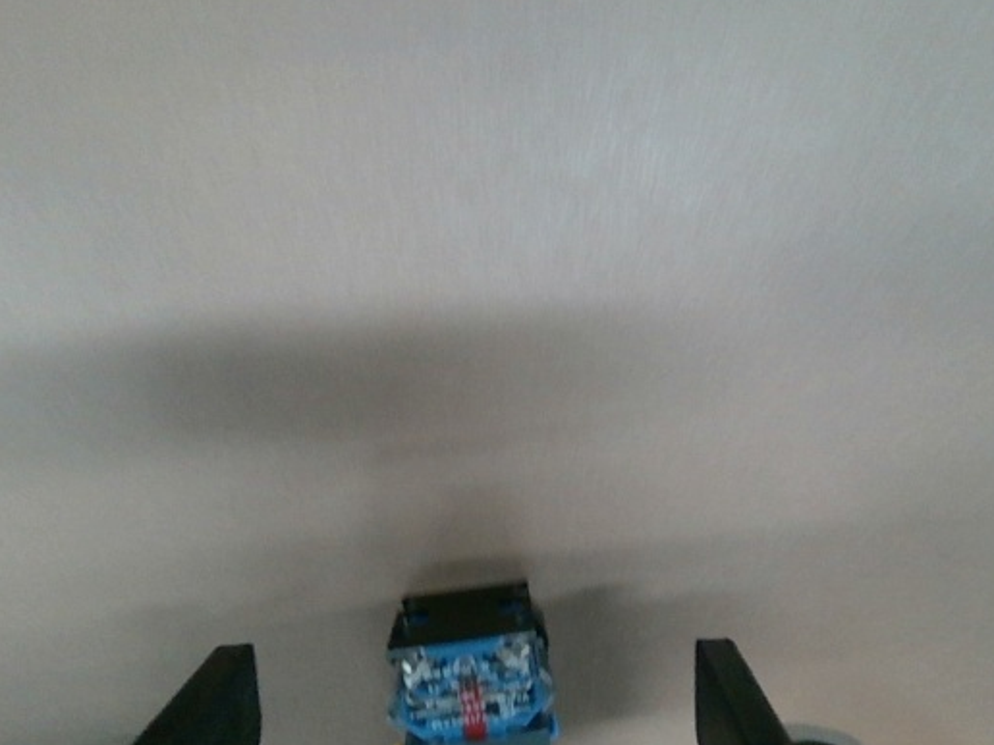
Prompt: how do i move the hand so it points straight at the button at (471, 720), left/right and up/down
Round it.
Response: 0 centimetres to the left and 1 centimetre down to line up with the button at (471, 720).

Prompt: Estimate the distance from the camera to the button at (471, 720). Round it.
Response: About 16 centimetres.

